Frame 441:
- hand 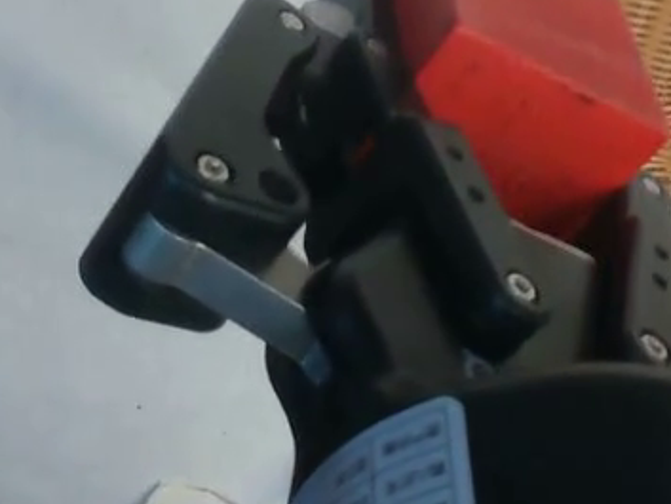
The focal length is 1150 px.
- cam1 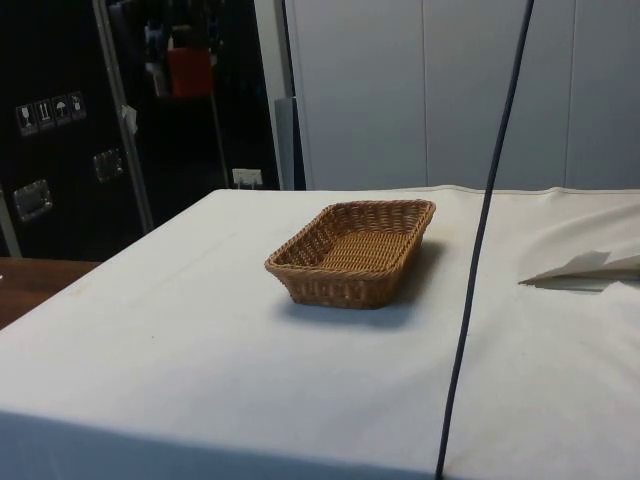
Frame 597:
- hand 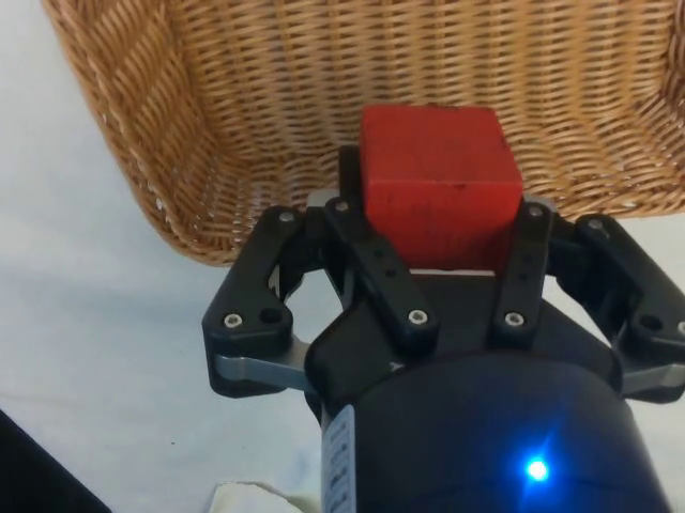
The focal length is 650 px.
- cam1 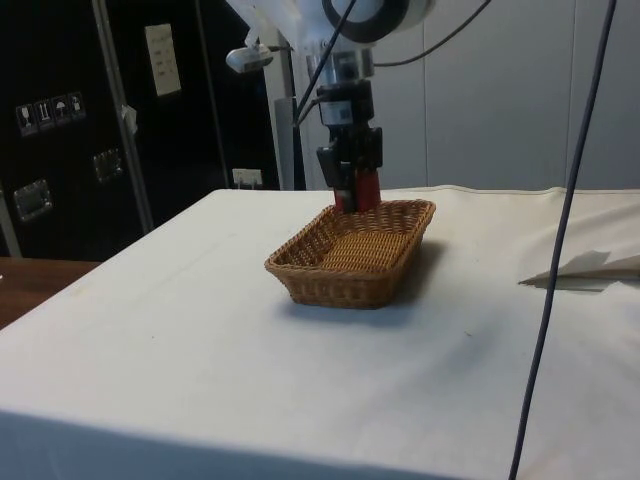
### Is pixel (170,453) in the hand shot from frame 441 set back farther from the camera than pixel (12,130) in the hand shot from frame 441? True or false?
True.

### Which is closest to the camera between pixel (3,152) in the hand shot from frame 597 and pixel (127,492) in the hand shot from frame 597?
pixel (3,152) in the hand shot from frame 597

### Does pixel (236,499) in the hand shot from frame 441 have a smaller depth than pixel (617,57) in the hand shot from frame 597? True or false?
False.

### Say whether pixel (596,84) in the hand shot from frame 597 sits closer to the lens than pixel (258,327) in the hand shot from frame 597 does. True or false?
False.

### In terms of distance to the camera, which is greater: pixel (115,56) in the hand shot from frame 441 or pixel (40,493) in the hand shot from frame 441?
pixel (40,493) in the hand shot from frame 441

